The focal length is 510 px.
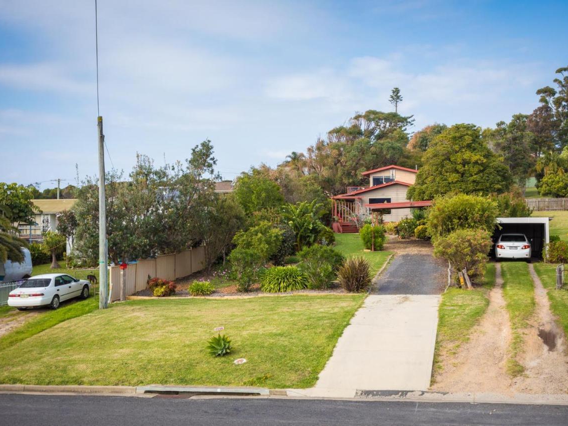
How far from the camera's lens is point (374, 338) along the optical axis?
12376mm

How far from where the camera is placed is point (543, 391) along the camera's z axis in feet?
29.3

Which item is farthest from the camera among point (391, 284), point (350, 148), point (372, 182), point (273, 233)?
point (350, 148)

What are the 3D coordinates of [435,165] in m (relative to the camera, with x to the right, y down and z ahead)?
(9.55, -2.99, 31.92)

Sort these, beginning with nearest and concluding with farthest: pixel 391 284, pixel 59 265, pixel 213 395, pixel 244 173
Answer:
pixel 213 395 → pixel 391 284 → pixel 59 265 → pixel 244 173

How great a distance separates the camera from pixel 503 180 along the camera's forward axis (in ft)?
104

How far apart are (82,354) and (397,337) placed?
7932mm

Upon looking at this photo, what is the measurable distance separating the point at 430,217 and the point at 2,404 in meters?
17.4

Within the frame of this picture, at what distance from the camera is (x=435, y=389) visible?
9.41m

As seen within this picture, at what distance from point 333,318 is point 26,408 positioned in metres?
7.74

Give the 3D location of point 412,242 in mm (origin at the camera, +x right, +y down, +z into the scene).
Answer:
(7932, 1852, 31298)

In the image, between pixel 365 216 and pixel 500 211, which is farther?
pixel 365 216

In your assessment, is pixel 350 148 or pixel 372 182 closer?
pixel 372 182

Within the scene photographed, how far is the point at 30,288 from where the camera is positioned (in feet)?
65.8

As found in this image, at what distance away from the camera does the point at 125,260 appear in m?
22.3

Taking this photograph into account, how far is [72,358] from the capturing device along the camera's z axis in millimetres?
12754

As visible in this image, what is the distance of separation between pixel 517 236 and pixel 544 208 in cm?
2811

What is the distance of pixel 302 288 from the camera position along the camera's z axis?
19865mm

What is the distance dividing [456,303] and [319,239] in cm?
1658

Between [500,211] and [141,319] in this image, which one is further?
[500,211]

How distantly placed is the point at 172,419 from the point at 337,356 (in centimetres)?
414

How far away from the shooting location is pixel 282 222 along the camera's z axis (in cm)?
3048

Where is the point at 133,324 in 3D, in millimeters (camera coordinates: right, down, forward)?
(-4578, 3382, 15539)
